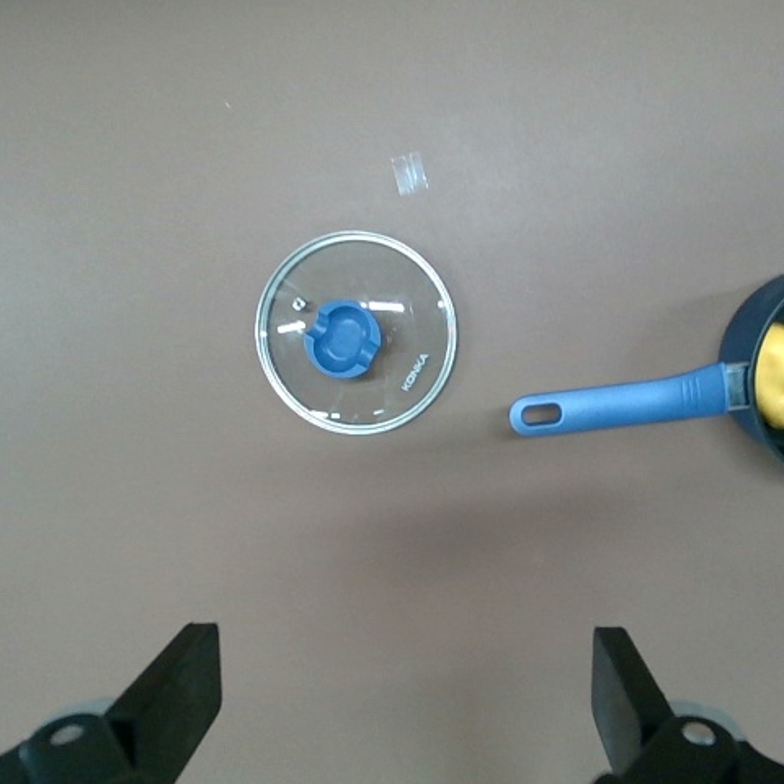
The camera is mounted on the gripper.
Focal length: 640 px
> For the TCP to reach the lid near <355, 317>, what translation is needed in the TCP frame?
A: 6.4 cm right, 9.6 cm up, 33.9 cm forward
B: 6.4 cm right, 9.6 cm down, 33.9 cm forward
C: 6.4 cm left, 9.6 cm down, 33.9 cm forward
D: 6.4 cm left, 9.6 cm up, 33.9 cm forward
D: 6.4 cm left, 9.6 cm up, 33.9 cm forward
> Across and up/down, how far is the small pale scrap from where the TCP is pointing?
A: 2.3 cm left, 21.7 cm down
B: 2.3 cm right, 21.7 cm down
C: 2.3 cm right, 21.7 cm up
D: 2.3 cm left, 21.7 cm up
D: 2.3 cm left, 21.7 cm up
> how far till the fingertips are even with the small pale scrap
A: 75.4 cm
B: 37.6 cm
B: 37.6 cm
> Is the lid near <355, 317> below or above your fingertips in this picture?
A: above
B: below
A: above
